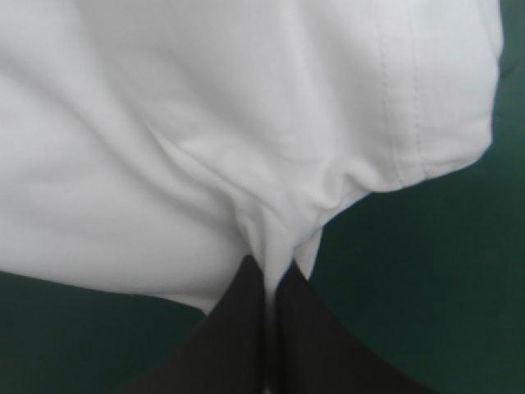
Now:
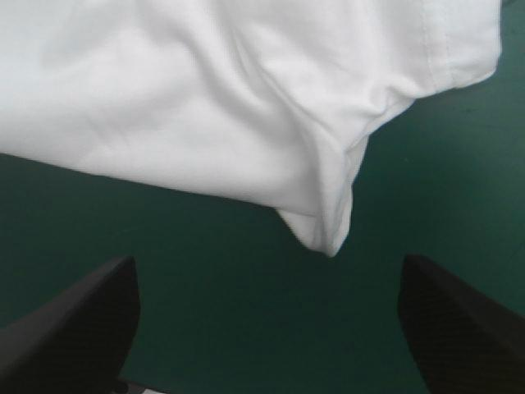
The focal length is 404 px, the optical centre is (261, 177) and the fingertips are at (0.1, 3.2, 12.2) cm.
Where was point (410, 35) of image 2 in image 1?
[371, 119]
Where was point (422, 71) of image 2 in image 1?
[385, 163]
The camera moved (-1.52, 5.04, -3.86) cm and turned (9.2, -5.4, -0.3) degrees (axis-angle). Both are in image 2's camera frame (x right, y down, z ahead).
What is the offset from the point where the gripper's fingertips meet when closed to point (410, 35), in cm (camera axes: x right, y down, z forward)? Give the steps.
Same point in image 1: (371, 119)
Lens distortion: small
With the camera's turn undone = (371, 119) rotated by (-9.2, 5.4, 0.3) degrees = (412, 184)
Disparity in y = 184 − 35 = 149 px
Pixels from centre = 184 − 177 = 7 px
Depth = (focal length × move down − pixels from centre × move ahead) / disparity = (404 × 5.04 − 7 × (-3.86)) / 149 = (2036.16 − (-27.02)) / 149 = 2063.18 / 149 = 13.8 cm
Right of the camera = (x − centre x) × depth / focal length = (410 − 261) × 13.8 / 404 = 5.1 cm
Down from the camera = (y − centre y) × depth / focal length = (35 − 177) × 13.8 / 404 = -4.9 cm
Offset = (right, down, depth) − fingertips = (5.1, -4.9, 13.8) − (0.1, 3.2, 12.2) = (5.0, -8.1, 1.6) cm
Is that point where the fingertips would close? no
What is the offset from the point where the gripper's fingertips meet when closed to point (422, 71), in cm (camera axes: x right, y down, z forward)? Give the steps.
Same point in image 1: (385, 163)
Lens distortion: small
With the camera's turn undone = (385, 163) rotated by (-9.2, 5.4, 0.3) degrees = (429, 230)
Disparity in y = 230 − 71 = 159 px
Pixels from centre = 230 − 177 = 53 px
Depth = (focal length × move down − pixels from centre × move ahead) / disparity = (404 × 5.04 − 53 × (-3.86)) / 159 = (2036.16 − (-204.58)) / 159 = 2240.74 / 159 = 14.1 cm
Right of the camera = (x − centre x) × depth / focal length = (422 − 261) × 14.1 / 404 = 5.6 cm
Down from the camera = (y − centre y) × depth / focal length = (71 − 177) × 14.1 / 404 = -3.7 cm
Offset = (right, down, depth) − fingertips = (5.6, -3.7, 14.1) − (0.1, 3.2, 12.2) = (5.5, -6.9, 1.9) cm
Is that point where the fingertips would close? no
